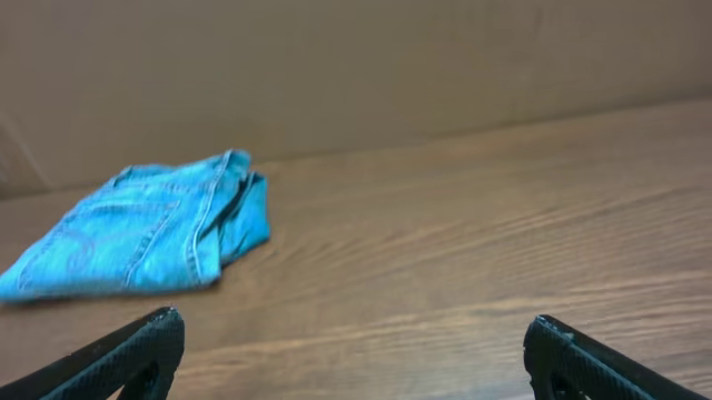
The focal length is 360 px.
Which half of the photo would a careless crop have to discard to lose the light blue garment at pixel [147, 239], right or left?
left

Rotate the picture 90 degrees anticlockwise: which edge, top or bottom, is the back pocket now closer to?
bottom

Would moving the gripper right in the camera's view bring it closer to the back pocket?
no

